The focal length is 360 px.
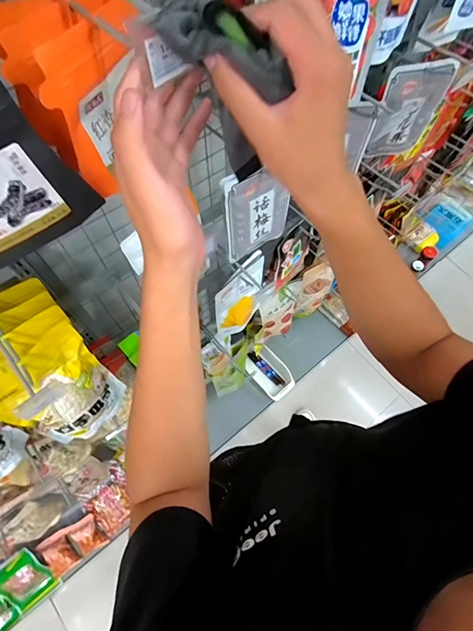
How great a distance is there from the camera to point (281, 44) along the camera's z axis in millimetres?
240

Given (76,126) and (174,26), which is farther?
(76,126)

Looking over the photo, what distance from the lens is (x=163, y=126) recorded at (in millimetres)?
295

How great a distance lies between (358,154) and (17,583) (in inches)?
63.16

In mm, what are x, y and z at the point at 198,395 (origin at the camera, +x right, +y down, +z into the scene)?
(-36, 77, 342)

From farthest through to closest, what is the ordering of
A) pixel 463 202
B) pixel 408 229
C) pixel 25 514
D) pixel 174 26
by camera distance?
pixel 463 202 → pixel 408 229 → pixel 25 514 → pixel 174 26

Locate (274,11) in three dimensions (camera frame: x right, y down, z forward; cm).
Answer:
(2.5, -19.0, 23.4)

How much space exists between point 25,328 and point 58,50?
39.6 centimetres

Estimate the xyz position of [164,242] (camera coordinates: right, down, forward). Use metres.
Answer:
(-0.052, -0.053, 0.269)

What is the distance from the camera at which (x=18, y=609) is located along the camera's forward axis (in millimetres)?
1187

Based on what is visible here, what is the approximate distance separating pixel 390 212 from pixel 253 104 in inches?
58.73

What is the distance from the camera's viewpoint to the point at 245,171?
32.1 centimetres

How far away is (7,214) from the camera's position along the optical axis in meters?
0.347

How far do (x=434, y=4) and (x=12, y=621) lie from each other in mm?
2043

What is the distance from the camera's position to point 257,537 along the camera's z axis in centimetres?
25.4

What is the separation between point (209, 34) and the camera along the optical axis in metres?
0.244

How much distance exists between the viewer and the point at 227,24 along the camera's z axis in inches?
9.38

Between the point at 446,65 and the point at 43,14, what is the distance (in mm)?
694

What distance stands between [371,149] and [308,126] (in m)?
0.699

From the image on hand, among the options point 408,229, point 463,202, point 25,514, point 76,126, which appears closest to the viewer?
point 76,126

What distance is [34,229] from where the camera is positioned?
0.373 meters

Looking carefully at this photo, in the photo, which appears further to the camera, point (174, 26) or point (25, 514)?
point (25, 514)

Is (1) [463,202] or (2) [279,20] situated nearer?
(2) [279,20]
